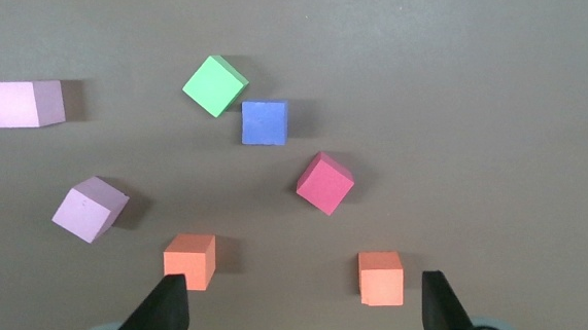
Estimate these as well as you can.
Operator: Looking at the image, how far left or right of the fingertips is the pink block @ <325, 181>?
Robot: 6 millimetres to the right.
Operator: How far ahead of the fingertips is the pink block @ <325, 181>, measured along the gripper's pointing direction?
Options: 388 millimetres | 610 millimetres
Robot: 388 millimetres
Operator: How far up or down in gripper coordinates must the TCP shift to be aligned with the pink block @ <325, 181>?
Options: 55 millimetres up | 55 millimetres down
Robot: 55 millimetres down
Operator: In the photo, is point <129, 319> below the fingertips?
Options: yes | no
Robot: yes
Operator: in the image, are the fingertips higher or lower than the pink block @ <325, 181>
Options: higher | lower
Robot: lower
